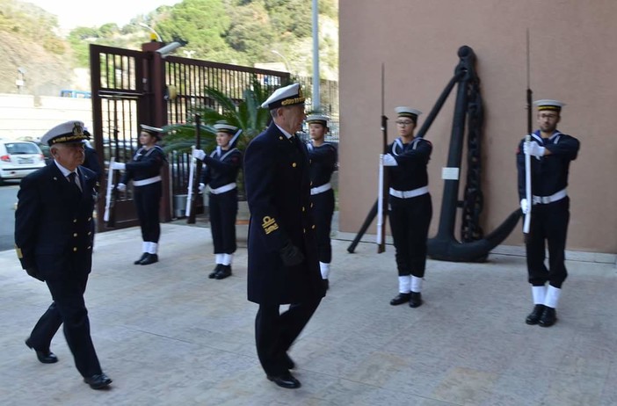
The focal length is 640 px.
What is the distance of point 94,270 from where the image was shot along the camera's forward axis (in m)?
7.74

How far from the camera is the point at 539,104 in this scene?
5.34 metres

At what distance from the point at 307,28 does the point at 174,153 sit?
68313 mm

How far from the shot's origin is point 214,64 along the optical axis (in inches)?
475

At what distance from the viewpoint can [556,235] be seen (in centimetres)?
524

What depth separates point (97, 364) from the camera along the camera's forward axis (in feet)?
13.7

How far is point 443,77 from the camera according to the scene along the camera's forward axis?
27.6ft

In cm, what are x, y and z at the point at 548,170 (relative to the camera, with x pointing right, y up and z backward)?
(197, 26, -526)

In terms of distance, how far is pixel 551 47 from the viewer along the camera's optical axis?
7.68m

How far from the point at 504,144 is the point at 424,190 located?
262cm

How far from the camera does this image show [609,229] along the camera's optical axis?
7562 millimetres

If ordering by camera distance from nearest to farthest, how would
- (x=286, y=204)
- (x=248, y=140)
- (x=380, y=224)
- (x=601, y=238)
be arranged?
1. (x=286, y=204)
2. (x=380, y=224)
3. (x=601, y=238)
4. (x=248, y=140)

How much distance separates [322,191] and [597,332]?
9.38 feet

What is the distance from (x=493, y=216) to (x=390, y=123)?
1.87 metres

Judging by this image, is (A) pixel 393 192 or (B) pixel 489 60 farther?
(B) pixel 489 60

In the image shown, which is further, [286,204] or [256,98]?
[256,98]

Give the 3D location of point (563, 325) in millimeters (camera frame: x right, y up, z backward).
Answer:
(2134, -1025, -5336)

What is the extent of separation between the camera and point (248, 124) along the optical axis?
949 cm

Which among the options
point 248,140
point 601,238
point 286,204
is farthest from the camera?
point 248,140

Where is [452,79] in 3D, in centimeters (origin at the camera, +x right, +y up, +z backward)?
(182, 157, -809)

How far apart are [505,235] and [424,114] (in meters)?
2.10

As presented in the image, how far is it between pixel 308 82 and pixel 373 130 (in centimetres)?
871

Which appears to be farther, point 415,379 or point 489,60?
point 489,60
